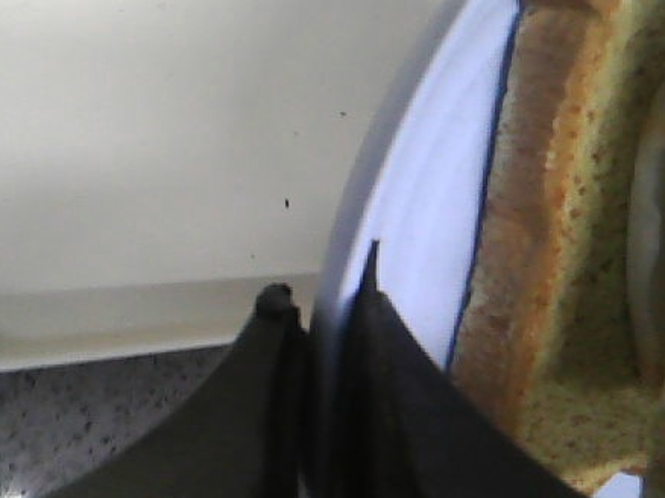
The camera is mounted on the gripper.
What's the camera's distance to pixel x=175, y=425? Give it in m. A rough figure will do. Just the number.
0.08

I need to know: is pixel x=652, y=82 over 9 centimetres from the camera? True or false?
True.

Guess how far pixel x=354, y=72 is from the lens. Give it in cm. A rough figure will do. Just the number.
31

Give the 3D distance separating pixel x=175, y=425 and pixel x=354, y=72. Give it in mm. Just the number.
243

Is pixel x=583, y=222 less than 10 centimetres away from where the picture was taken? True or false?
False.

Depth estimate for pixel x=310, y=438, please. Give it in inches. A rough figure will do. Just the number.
5

